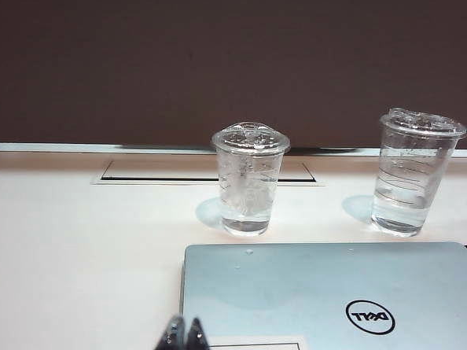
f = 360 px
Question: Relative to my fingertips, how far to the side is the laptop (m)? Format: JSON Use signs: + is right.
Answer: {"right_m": 0.107}

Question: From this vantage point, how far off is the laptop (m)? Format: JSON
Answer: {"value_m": 0.320}

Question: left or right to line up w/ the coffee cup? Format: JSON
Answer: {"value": "right"}

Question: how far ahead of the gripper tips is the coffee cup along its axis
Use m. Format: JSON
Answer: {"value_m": 0.307}

